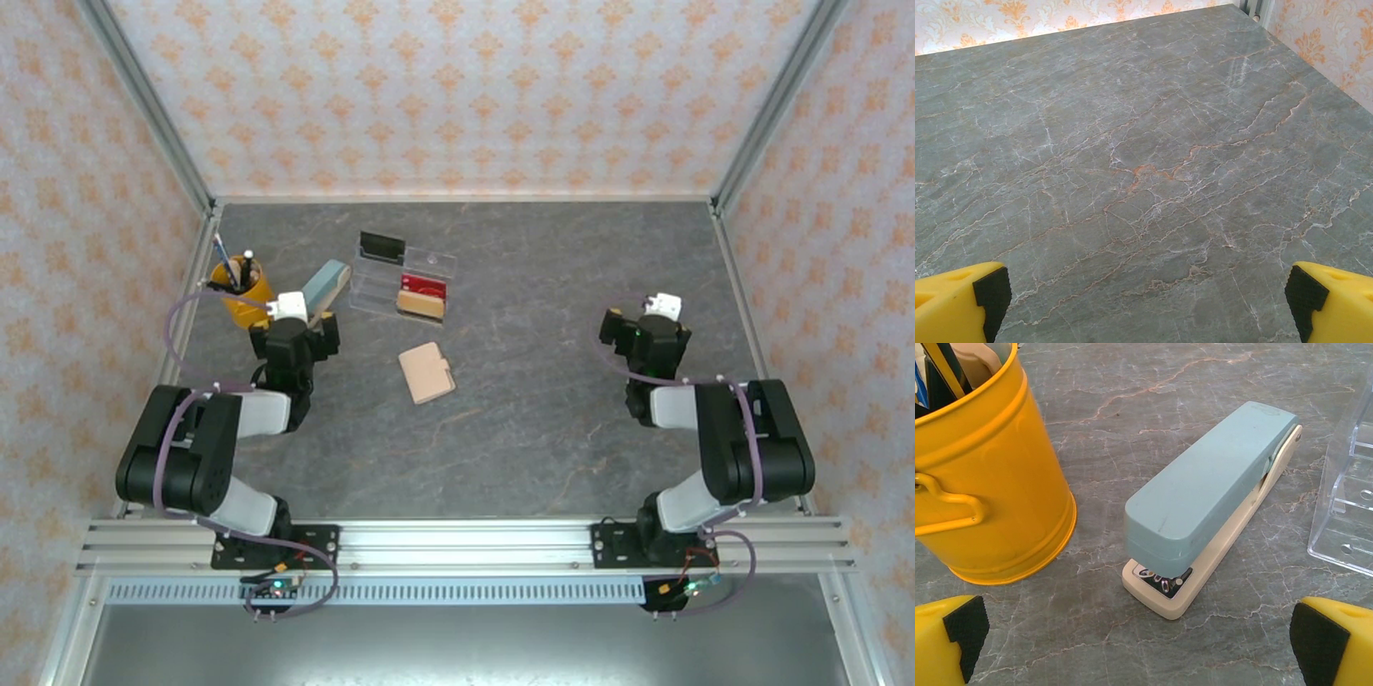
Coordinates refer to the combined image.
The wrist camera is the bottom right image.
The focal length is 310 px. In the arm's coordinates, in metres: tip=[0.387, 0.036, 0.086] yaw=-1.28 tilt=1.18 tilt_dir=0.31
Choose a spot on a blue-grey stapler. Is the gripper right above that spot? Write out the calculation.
Blue-grey stapler: at (1211, 495)
Where the gripper would land: (1150, 672)
Offset right in the picture ≈ 0.031 m
Offset up in the picture ≈ 0.055 m
Picture right, in the arm's axes = (cos(yaw), sin(yaw)) = (cos(-1.28), sin(-1.28)) = (0.287, -0.958)
Picture up, in the arm's axes = (-sin(yaw), cos(yaw)) = (0.958, 0.287)
Move = offset right · picture right + offset up · picture up = 0.031 · (0.287, -0.958) + 0.055 · (0.958, 0.287) = (0.062, -0.014) m
Target = tip + move = (0.387, 0.036) + (0.062, -0.014) = (0.449, 0.022) m
Length of the move = √(0.062² + (-0.014)²) = 0.064 m
Lined up (within 0.02 m)? 0.064 ≥ 0.02, so no
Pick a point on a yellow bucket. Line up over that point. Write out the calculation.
Yellow bucket: at (980, 487)
Where the gripper would land: (1150, 672)
Offset right in the picture ≈ -0.067 m
Offset up in the picture ≈ 0.055 m
Picture right, in the arm's axes = (cos(yaw), sin(yaw)) = (cos(-1.28), sin(-1.28)) = (0.287, -0.958)
Picture up, in the arm's axes = (-sin(yaw), cos(yaw)) = (0.958, 0.287)
Move = offset right · picture right + offset up · picture up = -0.067 · (0.287, -0.958) + 0.055 · (0.958, 0.287) = (0.033, 0.080) m
Target = tip + move = (0.387, 0.036) + (0.033, 0.080) = (0.420, 0.116) m
Length of the move = √(0.033² + 0.080²) = 0.087 m
Lined up to begin with (within 0.02 m)? 0.087 ≥ 0.02, so no
